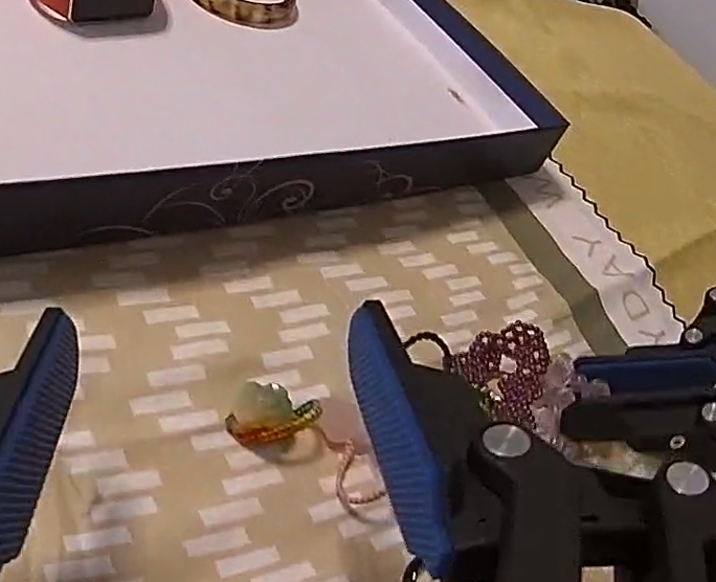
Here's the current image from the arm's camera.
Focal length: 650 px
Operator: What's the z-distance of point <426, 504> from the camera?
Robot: ~81 millimeters
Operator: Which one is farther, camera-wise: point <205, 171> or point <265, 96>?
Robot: Point <265, 96>
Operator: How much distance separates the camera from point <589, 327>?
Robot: ~261 millimeters
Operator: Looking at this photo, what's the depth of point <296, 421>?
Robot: ~174 millimeters
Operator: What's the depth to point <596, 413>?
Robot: ~198 millimeters
